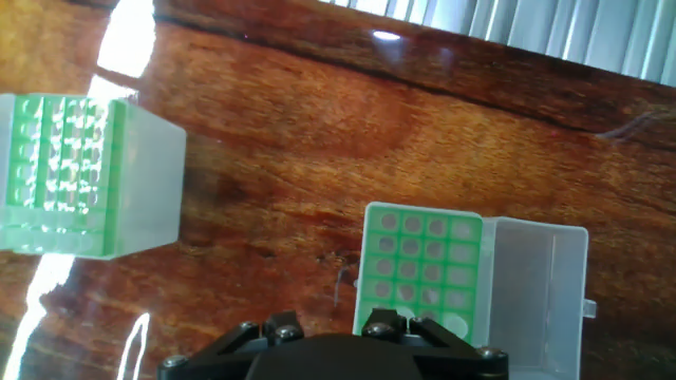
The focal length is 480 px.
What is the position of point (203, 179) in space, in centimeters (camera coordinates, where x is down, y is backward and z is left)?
(-0.6, -49.8, 14.4)

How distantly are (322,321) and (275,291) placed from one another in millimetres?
57

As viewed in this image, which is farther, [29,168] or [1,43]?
[1,43]

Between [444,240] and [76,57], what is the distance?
428 mm

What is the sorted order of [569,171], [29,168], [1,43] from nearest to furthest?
[29,168], [569,171], [1,43]

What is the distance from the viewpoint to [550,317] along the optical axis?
0.45m

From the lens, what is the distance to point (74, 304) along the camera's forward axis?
50.0 cm

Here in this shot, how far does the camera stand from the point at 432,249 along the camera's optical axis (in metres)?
0.35

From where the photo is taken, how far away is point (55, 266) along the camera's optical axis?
0.50 metres

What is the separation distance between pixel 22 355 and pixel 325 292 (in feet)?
1.07

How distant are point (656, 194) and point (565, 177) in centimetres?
9.0

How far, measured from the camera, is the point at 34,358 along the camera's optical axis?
499 mm

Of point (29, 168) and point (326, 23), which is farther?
point (326, 23)

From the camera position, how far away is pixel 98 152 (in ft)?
1.19

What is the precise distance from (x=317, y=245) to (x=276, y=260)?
0.148 ft

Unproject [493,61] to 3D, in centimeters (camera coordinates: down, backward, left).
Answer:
(-12.7, -48.9, -15.6)

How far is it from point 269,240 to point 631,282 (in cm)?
36.3

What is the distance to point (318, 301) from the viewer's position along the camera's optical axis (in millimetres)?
488

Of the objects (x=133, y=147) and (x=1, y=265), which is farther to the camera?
(x=1, y=265)

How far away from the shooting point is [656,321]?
470 mm

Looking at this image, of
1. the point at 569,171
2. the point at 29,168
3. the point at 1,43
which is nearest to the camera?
the point at 29,168

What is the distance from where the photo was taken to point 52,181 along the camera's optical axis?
0.36 metres

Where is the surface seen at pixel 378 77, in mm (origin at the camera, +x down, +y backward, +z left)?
(-112, -494, -39)
